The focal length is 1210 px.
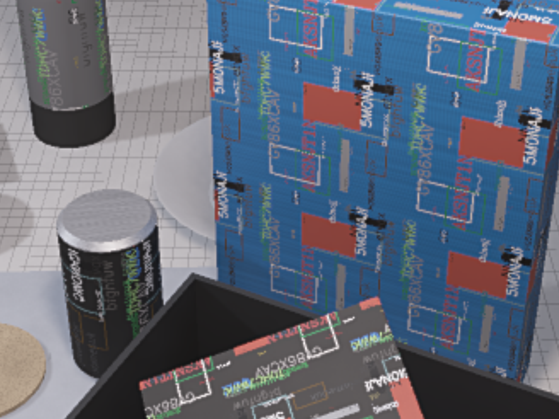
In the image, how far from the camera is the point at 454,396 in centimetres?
69.1

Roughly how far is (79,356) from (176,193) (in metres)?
0.200

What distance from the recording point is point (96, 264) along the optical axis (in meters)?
0.769

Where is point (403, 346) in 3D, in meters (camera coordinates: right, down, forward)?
(0.069, 0.077, 0.691)

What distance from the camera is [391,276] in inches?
30.91

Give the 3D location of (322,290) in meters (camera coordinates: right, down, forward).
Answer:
(0.029, 0.054, 0.817)

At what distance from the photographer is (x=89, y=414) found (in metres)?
0.660

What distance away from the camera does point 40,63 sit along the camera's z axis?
102.2cm

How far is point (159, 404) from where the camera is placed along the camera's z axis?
61.6cm

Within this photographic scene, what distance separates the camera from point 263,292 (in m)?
0.841

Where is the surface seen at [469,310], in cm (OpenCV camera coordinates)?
(11.9, 6.3, 77.4)

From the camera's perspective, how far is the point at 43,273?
0.929 m

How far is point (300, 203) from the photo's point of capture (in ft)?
2.565
